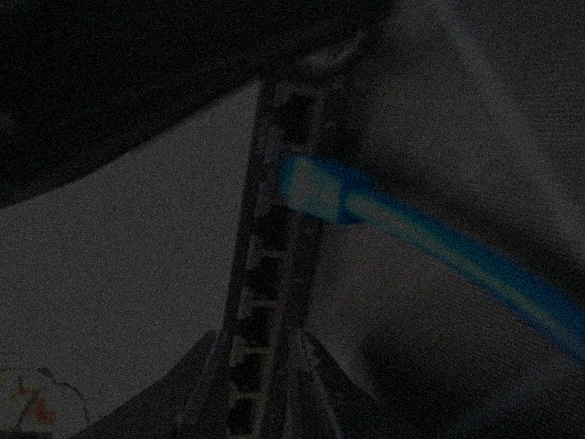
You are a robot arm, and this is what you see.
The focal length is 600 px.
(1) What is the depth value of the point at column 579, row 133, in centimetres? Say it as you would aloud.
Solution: Nine centimetres.
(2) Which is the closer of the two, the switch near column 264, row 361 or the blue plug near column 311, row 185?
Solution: The blue plug.
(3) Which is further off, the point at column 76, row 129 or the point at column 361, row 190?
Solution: The point at column 361, row 190.
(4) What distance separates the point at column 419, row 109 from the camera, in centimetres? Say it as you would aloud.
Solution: Thirteen centimetres.
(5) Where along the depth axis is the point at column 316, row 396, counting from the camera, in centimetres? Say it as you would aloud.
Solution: Ten centimetres.
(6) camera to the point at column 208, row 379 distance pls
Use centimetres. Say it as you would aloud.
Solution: Ten centimetres.
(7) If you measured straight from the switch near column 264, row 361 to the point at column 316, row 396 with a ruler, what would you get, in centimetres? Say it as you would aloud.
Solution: Seven centimetres.
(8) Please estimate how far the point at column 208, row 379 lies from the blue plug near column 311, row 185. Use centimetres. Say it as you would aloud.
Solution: Five centimetres.
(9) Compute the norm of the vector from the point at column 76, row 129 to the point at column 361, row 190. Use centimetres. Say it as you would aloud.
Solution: Six centimetres.
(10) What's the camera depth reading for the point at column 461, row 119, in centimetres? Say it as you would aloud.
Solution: Twelve centimetres.
